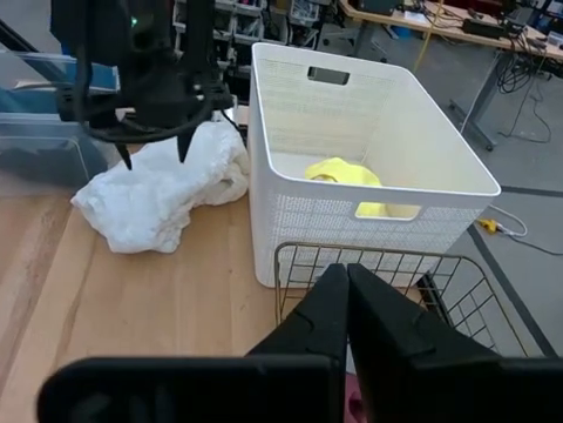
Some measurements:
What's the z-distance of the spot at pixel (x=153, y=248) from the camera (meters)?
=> 0.545 m.
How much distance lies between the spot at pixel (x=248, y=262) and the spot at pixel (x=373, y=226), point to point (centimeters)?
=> 21.4 cm.
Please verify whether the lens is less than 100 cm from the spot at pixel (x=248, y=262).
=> Yep.
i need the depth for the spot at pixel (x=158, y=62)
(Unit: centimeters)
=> 38.7 cm.
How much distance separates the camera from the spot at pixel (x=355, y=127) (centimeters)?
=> 77.4 cm.
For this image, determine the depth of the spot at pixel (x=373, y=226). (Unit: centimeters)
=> 46.2 cm.
